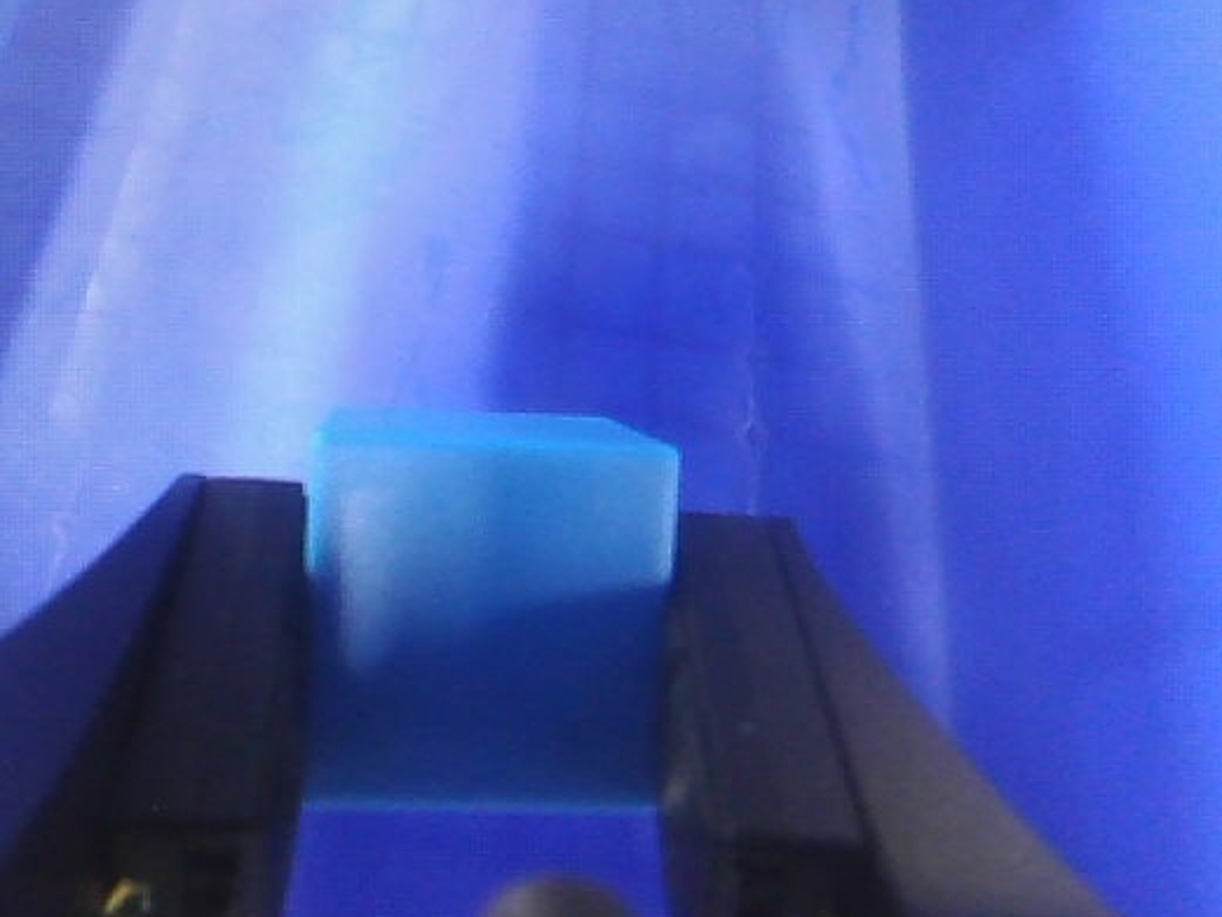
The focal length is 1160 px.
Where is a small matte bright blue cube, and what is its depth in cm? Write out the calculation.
Position in the image: (489, 608)
Endpoints: (315, 604), (660, 614)
Apparent size = √((660 − 315)² + (614 − 604)²) = 345 px
Physical size ≈ 2.9 cm
Distance = focal length × physical size ÷ apparent size = 1160 × 2.9 ÷ 345 = 9.8 cm
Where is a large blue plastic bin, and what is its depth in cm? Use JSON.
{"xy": [911, 245], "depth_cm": 39.1}
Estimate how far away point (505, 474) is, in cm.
9.5
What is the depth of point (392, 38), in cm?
39.5
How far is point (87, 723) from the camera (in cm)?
6.9
